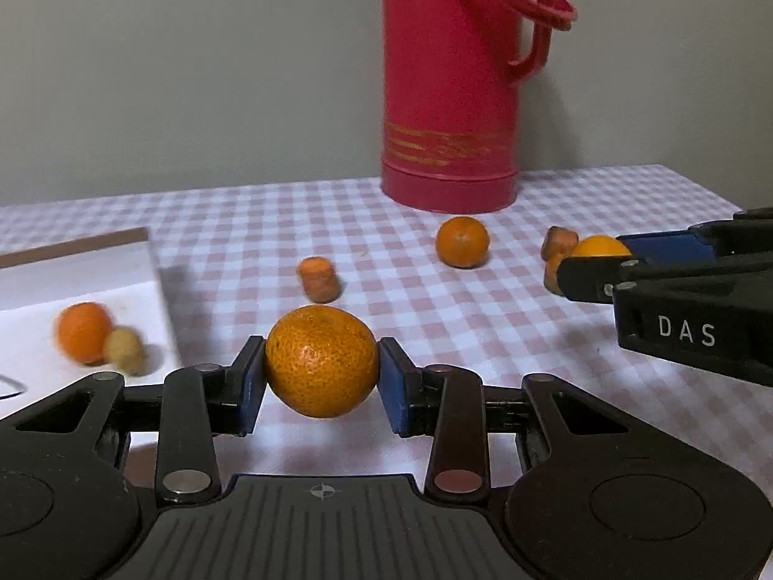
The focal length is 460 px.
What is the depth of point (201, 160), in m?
0.565
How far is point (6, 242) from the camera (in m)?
0.417
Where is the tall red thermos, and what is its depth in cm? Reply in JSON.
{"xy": [453, 56], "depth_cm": 38.9}
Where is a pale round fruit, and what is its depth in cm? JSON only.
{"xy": [124, 349], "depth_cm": 24.0}
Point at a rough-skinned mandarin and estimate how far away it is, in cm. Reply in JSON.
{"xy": [322, 361], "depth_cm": 13.2}
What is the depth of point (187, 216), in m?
0.462
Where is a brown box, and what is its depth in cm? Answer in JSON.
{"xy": [14, 298], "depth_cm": 29.6}
